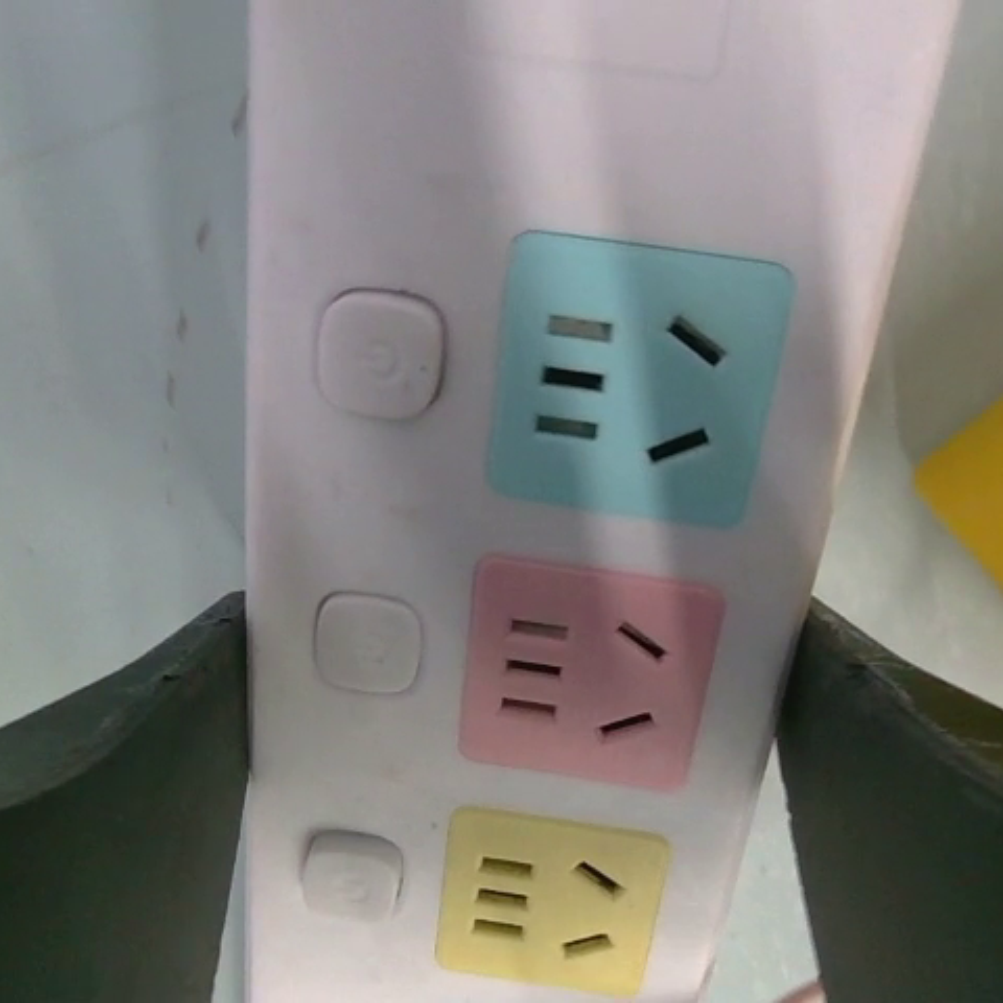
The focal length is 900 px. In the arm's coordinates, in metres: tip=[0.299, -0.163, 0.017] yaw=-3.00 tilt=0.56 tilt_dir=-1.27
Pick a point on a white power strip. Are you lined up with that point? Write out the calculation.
White power strip: pixel (584, 187)
Spot straight below the gripper: (527, 618)
Gap right in the image: about 0.012 m
Gap up in the image: about 0.067 m
Image right, in the arm's axes = (cos(yaw), sin(yaw)) = (cos(-3.00), sin(-3.00)) = (-0.990, -0.141)
Image up, in the arm's axes = (-sin(yaw), cos(yaw)) = (0.141, -0.990)
Move = gap right * image right + gap up * image up = 0.012 * (-0.990, -0.141) + 0.067 * (0.141, -0.990) = (-0.002, -0.068) m
Target = tip + move = (0.299, -0.163) + (-0.002, -0.068) = (0.297, -0.231) m
Distance to move = sqrt((-0.002)^2 + (-0.068)^2) = 0.068 m
Lined up (within 0.02 m)? 0.068 >= 0.02, so no
